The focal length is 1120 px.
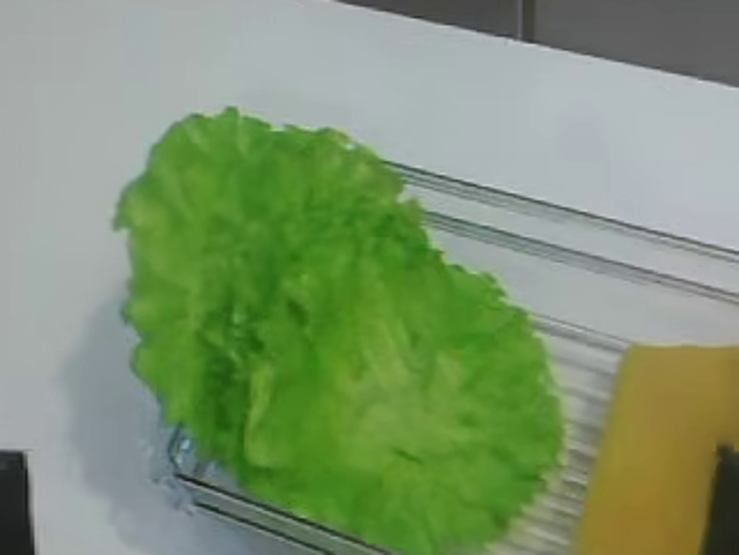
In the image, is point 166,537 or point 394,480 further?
point 166,537

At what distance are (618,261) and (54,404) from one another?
228mm

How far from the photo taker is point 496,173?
1.564 ft

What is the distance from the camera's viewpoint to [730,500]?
11.2 centimetres

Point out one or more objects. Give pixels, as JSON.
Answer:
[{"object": "clear bin", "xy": [677, 282]}]

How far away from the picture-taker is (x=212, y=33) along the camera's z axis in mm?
542

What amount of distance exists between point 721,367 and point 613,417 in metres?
0.039

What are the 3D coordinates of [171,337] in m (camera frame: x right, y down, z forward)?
(-0.059, 0.018, 0.333)

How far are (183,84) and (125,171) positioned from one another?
0.177 feet

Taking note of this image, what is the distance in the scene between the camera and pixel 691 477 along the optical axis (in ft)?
1.126

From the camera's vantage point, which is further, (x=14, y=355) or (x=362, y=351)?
(x=14, y=355)

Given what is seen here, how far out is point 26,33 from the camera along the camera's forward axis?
55.9 cm

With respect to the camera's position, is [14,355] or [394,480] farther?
[14,355]

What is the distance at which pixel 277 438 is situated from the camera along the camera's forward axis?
1.156 ft

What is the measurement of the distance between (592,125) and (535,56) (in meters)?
0.047

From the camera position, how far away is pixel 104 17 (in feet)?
1.830

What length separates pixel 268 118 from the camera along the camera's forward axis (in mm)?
510

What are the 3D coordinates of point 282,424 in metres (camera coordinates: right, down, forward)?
(-0.028, 0.047, 0.354)
